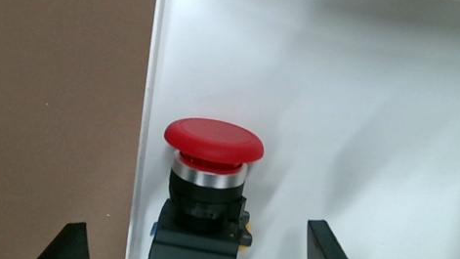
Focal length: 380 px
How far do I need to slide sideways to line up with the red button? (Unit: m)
0.005 m right
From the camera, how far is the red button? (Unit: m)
0.136 m
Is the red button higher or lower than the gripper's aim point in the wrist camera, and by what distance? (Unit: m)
0.044 m up
